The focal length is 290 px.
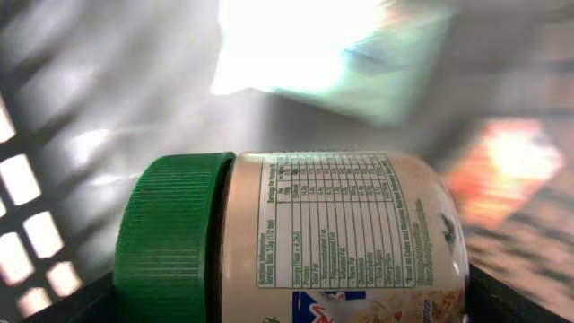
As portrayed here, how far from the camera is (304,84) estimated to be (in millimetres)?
214

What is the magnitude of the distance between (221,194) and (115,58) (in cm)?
15.8

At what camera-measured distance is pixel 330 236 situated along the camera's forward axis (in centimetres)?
6.8

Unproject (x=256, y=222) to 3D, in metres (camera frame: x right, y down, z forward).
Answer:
(-0.008, 0.014, 0.069)

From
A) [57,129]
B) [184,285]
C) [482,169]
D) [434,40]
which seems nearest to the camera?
[184,285]

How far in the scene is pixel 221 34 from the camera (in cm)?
19.4

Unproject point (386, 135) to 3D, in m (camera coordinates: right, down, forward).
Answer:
(0.079, -0.022, 0.238)

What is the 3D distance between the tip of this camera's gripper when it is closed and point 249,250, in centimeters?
3.3

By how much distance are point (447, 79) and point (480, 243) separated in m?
0.15

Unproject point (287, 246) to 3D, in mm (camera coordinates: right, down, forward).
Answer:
(0, 19, 66)

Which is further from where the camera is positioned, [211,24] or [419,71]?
[419,71]

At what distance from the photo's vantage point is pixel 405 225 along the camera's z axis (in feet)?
0.23

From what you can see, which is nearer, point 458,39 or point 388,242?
point 388,242

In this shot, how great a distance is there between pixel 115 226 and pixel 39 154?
2.63 inches

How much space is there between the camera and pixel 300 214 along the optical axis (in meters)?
0.07

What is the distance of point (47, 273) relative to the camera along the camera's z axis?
20.5 cm

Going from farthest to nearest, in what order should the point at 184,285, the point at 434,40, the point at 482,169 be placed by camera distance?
1. the point at 482,169
2. the point at 434,40
3. the point at 184,285

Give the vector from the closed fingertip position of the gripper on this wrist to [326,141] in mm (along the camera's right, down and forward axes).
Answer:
(31, -50, 134)

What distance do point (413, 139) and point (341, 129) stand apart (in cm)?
6.5

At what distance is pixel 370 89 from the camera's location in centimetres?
22.5

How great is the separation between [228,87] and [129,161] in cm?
8.6

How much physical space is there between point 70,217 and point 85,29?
125mm

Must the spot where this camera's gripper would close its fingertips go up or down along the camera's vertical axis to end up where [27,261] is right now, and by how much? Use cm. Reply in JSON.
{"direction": "down", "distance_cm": 3.5}

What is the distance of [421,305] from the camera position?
0.06m

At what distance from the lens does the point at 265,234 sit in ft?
0.22

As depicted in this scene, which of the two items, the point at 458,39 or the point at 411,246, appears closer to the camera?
the point at 411,246

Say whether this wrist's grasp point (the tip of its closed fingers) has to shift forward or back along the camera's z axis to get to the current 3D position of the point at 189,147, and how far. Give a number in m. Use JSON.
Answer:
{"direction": "forward", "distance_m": 0.113}
